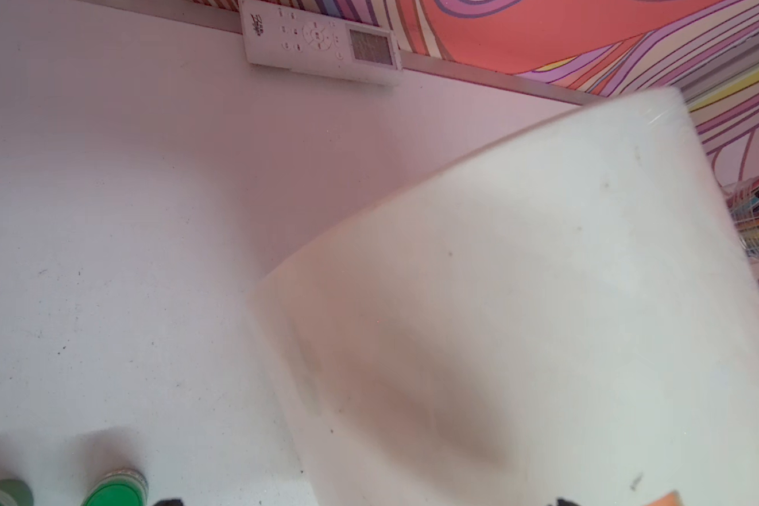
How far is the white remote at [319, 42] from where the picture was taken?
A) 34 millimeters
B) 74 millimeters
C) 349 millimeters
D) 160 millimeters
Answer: C) 349 millimeters
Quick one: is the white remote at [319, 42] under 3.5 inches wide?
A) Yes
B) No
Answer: A) Yes
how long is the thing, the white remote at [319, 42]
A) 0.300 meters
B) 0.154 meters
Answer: B) 0.154 meters
